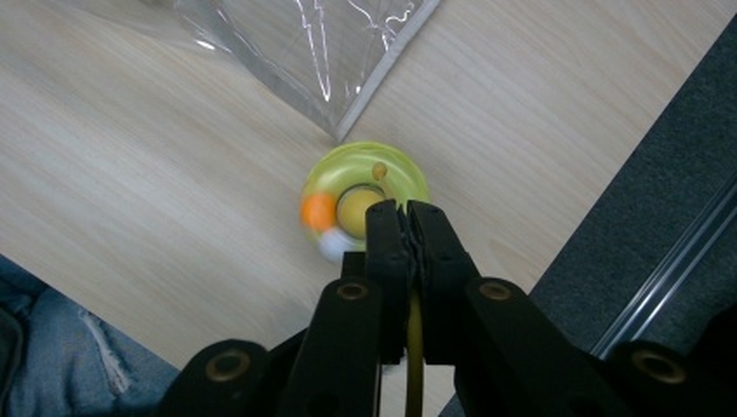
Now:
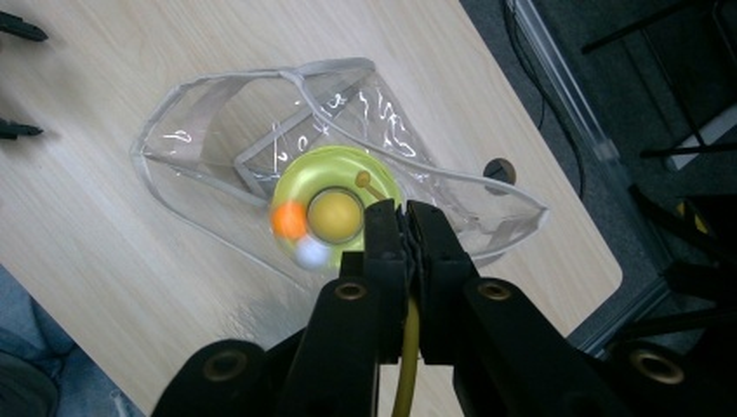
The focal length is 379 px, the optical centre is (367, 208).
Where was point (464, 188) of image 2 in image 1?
out of view
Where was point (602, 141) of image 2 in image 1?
out of view
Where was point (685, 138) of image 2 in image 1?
out of view
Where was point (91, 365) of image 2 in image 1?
[61, 293]
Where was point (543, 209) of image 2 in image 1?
out of view
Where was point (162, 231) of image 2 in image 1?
[44, 82]
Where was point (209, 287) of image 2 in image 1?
[127, 139]
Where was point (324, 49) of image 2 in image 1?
out of view
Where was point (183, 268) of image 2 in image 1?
[86, 123]
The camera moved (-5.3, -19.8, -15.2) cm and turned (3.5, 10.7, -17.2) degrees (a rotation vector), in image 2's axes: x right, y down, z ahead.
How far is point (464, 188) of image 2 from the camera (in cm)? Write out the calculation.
Same point in image 1: out of view, so can't triangulate
Depth ≈ 49.8 cm
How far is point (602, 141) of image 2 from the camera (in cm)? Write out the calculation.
Same point in image 1: out of view, so can't triangulate
Depth ≈ 129.4 cm
